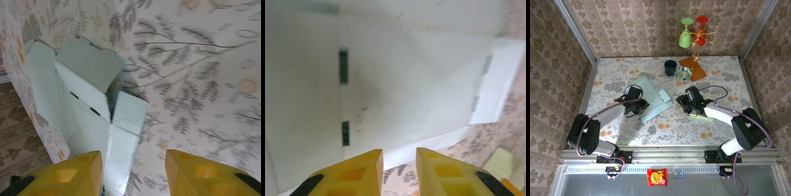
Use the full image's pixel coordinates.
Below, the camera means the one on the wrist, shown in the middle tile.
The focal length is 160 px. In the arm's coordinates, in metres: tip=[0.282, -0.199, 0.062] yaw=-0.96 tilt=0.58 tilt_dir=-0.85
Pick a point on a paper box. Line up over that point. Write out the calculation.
Paper box: pixel (407, 81)
Spot straight below the gripper: (366, 120)
Gap right in the image: about 0.042 m
Gap up in the image: about 0.025 m
Image right, in the arm's axes = (cos(yaw), sin(yaw)) = (cos(-0.96), sin(-0.96)) = (0.574, -0.819)
Image up, in the arm's axes = (-sin(yaw), cos(yaw)) = (0.819, 0.574)
Move = gap right * image right + gap up * image up = 0.042 * (0.574, -0.819) + 0.025 * (0.819, 0.574) = (0.045, -0.020) m
New position = tip + move = (0.282, -0.199) + (0.045, -0.020) = (0.327, -0.219) m
Distance to move = sqrt(0.045^2 + (-0.020)^2) = 0.049 m
Lined up to begin with (within 0.02 m)? 0.049 >= 0.02, so no
